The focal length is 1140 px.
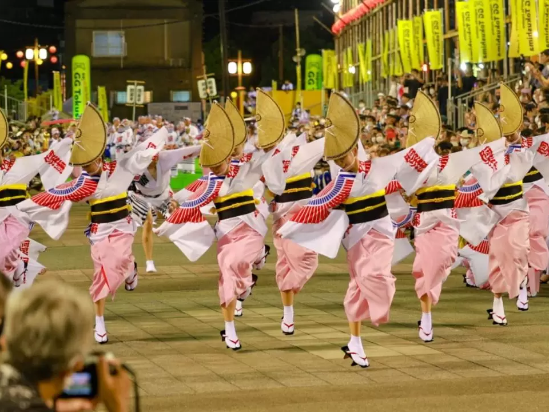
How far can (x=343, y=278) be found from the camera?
556 inches

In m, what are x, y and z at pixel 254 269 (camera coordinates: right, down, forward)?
(-0.25, 0.80, 14.38)

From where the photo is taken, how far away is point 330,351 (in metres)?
9.24

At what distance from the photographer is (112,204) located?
10071 mm

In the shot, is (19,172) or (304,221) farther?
(19,172)

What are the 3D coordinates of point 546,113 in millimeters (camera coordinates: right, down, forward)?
(3773, -1287, 15784)

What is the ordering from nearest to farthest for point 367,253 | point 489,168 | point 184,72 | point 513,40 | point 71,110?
point 367,253 → point 489,168 → point 513,40 → point 71,110 → point 184,72

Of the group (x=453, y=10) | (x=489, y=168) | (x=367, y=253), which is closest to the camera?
(x=367, y=253)

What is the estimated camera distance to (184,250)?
10.1 metres

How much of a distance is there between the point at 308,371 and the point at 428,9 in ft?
107

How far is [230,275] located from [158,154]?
195cm

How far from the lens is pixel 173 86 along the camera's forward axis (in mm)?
68659

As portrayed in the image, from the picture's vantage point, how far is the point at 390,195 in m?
9.84

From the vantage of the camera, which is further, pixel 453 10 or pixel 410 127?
pixel 453 10

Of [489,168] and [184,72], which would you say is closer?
[489,168]

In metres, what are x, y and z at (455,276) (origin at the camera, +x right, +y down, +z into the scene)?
(2.28, 0.89, 14.38)

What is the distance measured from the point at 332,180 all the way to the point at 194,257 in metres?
1.74

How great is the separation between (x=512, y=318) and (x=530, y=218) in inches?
50.5

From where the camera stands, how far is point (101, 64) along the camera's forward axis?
6868 centimetres

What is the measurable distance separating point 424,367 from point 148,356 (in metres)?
2.19

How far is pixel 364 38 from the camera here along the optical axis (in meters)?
56.4

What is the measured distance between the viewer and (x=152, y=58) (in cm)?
6817

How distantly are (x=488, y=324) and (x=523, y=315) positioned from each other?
762 millimetres
